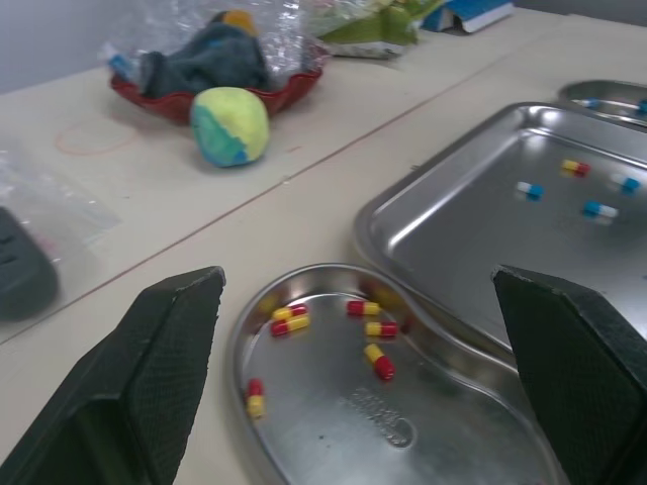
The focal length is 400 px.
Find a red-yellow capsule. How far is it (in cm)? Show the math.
Pixel: (382, 366)
Opposite edges: (369, 346), (391, 378)
Size in pixels = sqrt((391 - 369)^2 + (378 - 346)^2) = 39 px
Actual size ≈ 2.0 cm
Depth = focal length * actual size / size in pixels = 400 * 2.0 / 39 = 20.5 cm
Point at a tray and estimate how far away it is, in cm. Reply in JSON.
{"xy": [452, 421], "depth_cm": 18.9}
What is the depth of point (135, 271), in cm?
26.6
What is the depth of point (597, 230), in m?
0.29
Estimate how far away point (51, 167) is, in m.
0.37
